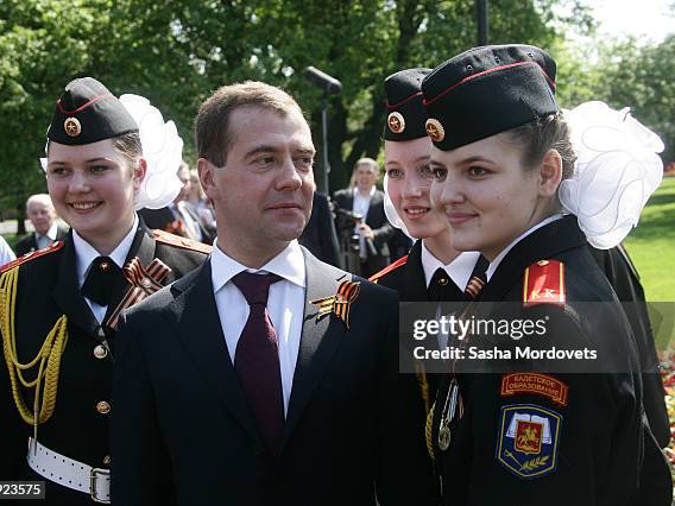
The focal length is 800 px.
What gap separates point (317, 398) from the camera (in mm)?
2150

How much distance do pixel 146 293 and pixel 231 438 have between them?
814 mm

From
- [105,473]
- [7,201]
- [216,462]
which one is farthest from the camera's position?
[7,201]

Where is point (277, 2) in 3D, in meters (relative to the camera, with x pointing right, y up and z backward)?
(-1.50, 6.25, -19.93)

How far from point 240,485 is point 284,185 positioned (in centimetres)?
83

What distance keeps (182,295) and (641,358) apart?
1.53 metres

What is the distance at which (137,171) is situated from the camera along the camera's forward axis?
9.56 feet

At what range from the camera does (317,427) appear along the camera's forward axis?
2.14m

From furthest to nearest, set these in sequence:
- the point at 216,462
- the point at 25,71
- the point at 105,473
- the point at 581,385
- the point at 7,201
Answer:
the point at 7,201
the point at 25,71
the point at 105,473
the point at 216,462
the point at 581,385

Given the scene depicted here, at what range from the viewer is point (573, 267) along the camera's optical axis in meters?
1.81

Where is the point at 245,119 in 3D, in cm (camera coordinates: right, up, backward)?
(-26, 38, -228)

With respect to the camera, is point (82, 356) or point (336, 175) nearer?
point (82, 356)

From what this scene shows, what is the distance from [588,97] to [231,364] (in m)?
36.0

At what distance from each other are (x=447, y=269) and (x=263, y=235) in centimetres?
78

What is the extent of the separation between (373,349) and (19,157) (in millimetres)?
19454

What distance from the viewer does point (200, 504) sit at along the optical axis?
2.10 metres

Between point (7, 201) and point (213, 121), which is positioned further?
point (7, 201)

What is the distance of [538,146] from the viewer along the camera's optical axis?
189cm

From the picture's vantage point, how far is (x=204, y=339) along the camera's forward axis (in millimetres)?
2192

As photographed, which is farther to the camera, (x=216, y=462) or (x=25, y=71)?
(x=25, y=71)

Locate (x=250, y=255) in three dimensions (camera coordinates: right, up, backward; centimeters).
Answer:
(-25, -1, -233)

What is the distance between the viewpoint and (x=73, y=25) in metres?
19.2

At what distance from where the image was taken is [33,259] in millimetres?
2856
